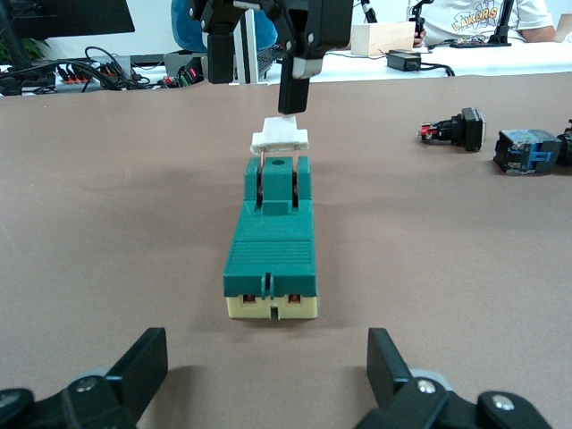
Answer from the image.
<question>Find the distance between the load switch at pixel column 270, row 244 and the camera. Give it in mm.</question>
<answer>around 177 mm</answer>
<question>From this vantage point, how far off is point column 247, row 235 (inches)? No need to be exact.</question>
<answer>around 7 in</answer>
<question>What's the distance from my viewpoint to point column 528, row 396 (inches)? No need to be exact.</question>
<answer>around 5 in</answer>
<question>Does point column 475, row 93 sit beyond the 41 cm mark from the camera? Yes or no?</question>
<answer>yes</answer>
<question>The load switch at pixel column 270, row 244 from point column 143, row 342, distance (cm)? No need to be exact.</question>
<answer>around 7 cm</answer>
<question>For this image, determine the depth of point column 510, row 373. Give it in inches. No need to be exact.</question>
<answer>around 6 in</answer>
